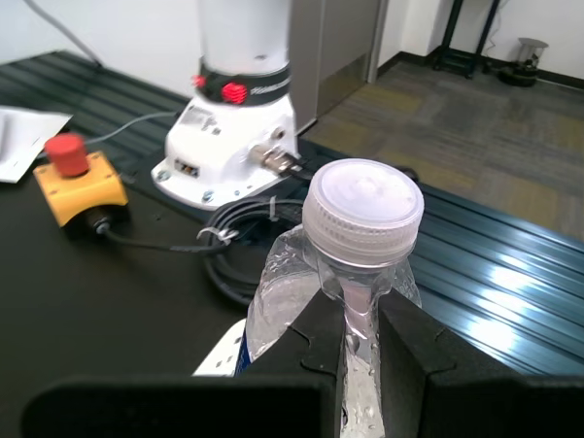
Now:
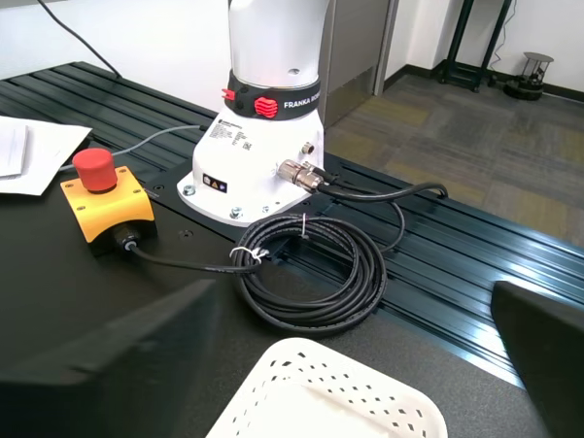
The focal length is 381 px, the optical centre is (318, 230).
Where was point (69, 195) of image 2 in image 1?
[42, 180]
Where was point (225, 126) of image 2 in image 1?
[196, 113]
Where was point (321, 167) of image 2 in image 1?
[293, 152]
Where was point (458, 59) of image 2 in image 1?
[452, 46]
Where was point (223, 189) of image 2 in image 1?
[195, 174]
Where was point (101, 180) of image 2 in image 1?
[72, 165]
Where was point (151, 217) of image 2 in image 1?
[123, 201]
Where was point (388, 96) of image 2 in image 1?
[381, 83]
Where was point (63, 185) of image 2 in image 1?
[37, 170]
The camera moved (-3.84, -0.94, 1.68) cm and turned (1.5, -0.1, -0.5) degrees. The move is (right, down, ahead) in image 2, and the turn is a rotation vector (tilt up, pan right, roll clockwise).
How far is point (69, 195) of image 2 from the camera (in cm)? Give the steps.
Match in image 1: (42, 180)
Lens distortion: small
Corrected for the turn = (42, 180) rotated by (-1.5, 0.1, 0.5) degrees = (44, 188)
Parallax in x = 44 - 69 = -25 px
Pixels from centre = 44 - 318 = -274 px
Depth = (focal length * move right - pixels from centre * move ahead) / parallax = (381 * (-3.84) - (-274) * 1.68) / (-25) = (-1463.04 - (-460.32)) / (-25) = -1002.72 / (-25) = 40.1 cm
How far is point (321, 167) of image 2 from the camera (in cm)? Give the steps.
Match in image 1: (293, 152)
Lens distortion: small
Corrected for the turn = (293, 152) rotated by (-1.5, 0.1, 0.5) degrees = (294, 162)
Parallax in x = 294 - 321 = -27 px
Pixels from centre = 294 - 318 = -24 px
Depth = (focal length * move right - pixels from centre * move ahead) / parallax = (381 * (-3.84) - (-24) * 1.68) / (-27) = (-1463.04 - (-40.32)) / (-27) = -1422.72 / (-27) = 52.7 cm
